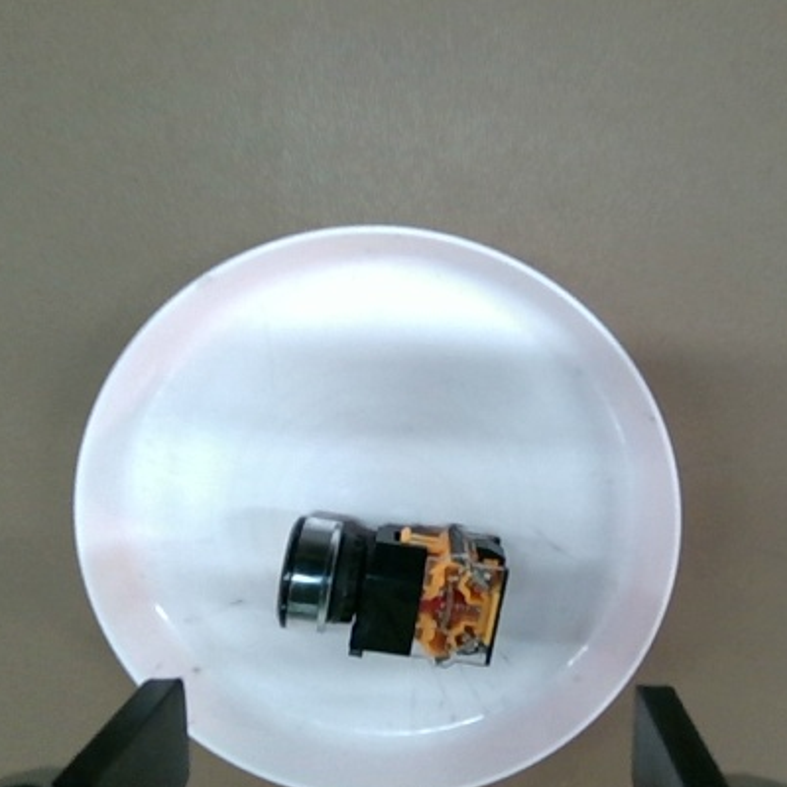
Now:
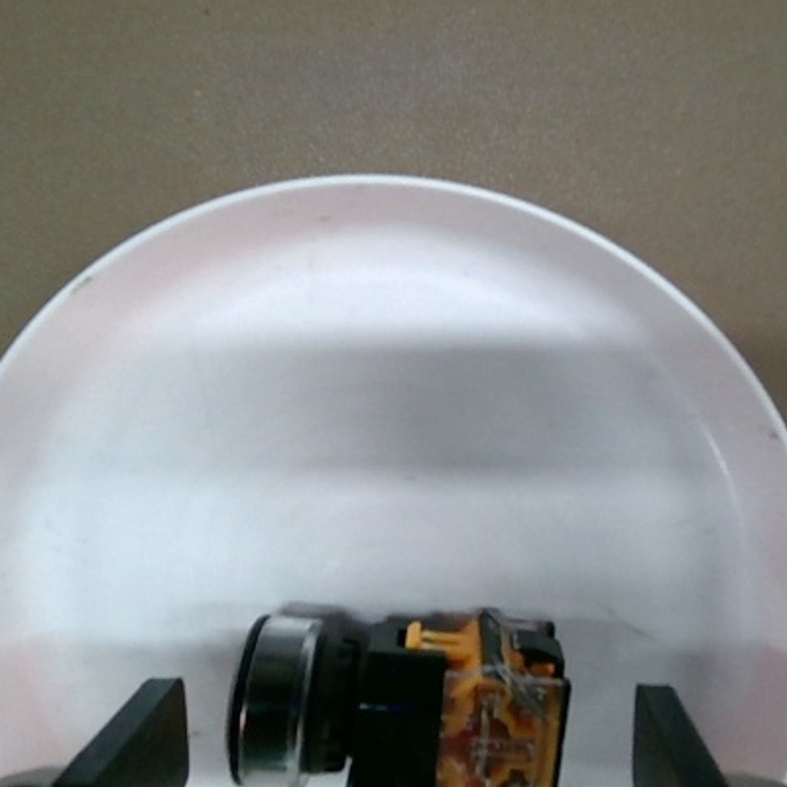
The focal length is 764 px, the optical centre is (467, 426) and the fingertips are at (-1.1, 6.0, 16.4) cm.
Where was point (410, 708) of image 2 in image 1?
[401, 581]
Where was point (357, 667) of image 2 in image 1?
[366, 553]
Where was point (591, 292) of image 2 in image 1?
[542, 314]
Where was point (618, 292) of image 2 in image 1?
[560, 317]
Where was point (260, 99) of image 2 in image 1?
[329, 161]
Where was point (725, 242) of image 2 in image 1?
[635, 288]
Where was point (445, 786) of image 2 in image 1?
[421, 633]
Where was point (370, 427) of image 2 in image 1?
[383, 393]
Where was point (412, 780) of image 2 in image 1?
[398, 629]
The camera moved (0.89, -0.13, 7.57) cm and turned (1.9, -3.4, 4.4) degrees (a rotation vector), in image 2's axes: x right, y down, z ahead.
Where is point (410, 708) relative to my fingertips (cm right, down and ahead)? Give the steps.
Match in image 1: (401, 581)
Lens distortion: small
Without the rotation = (401, 581) rotated by (-1.9, 3.4, -4.4) degrees = (459, 610)
Shift in y = 610 - 708 = -98 px
Pixels from centre = 610 - 426 = 184 px
Depth = (focal length · move down - pixels from centre · move ahead) / shift = (764 · (-0.13) - 184 · 7.57) / (-98) = (-99.32 - 1392.88) / (-98) = -1492.2 / (-98) = 15.2 cm
Right of the camera = (x - centre x) · depth / focal length = (410 - 467) · 15.2 / 764 = -1.1 cm
Down from the camera = (y - centre y) · depth / focal length = (708 - 426) · 15.2 / 764 = 5.6 cm
From the fingertips = (right, down, depth) - fingertips = (-1.1, 5.6, 15.2) - (-1.1, 6.0, 16.4) = (0.0, -0.4, -1.2) cm
Is that point where the fingertips would close? yes
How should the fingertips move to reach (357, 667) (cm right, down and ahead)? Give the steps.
Match in image 1: (366, 553)
Lens distortion: small
Without the rotation = (366, 553) rotated by (-1.9, 3.4, -4.4) degrees = (422, 584)
Shift in y = 584 - 667 = -83 px
Pixels from centre = 584 - 426 = 158 px
Depth = (focal length · move down - pixels from centre · move ahead) / shift = (764 · (-0.13) - 158 · 7.57) / (-83) = (-99.32 - 1196.06) / (-83) = -1295.38 / (-83) = 15.6 cm
Right of the camera = (x - centre x) · depth / focal length = (357 - 467) · 15.6 / 764 = -2.2 cm
Down from the camera = (y - centre y) · depth / focal length = (667 - 426) · 15.6 / 764 = 4.9 cm
From the fingertips = (right, down, depth) - fingertips = (-2.2, 4.9, 15.6) - (-1.1, 6.0, 16.4) = (-1.1, -1.1, -0.8) cm
Is that point where the fingertips would close? maybe
